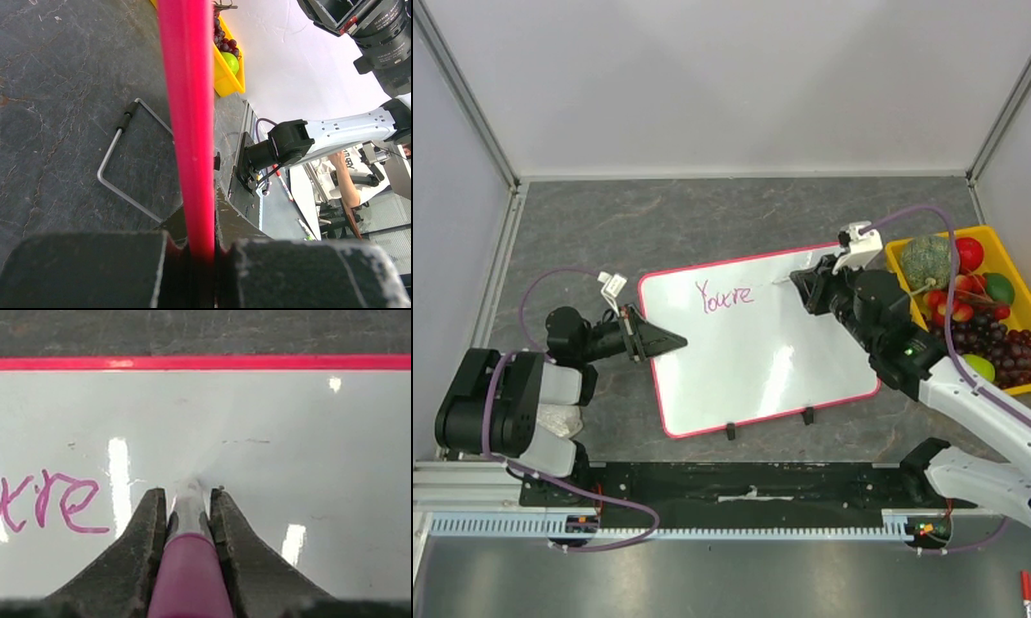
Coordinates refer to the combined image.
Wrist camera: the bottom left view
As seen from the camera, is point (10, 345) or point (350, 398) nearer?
point (350, 398)

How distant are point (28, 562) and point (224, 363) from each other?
136 millimetres

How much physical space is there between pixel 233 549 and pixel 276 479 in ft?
0.39

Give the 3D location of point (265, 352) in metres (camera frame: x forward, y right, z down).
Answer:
(0.440, 0.050, -0.094)

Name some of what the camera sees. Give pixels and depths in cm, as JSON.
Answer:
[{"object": "magenta marker", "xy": [188, 607], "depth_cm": 7.7}]

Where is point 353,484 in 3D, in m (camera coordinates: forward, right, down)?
(0.209, 0.058, 0.008)

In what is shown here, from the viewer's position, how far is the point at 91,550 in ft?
0.81

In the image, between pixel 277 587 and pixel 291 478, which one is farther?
pixel 291 478

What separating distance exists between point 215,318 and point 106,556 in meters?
0.40

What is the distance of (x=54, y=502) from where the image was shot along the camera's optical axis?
0.25 meters

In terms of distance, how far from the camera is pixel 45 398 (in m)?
0.24

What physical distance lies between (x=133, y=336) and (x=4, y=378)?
261 millimetres

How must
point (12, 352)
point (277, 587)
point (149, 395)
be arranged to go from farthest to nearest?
point (12, 352)
point (149, 395)
point (277, 587)

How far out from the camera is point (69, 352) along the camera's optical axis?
50.8 cm

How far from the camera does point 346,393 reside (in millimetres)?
203

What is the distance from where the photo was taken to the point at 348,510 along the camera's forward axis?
211 mm

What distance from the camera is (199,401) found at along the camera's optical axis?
220 mm

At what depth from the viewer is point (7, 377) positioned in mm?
244
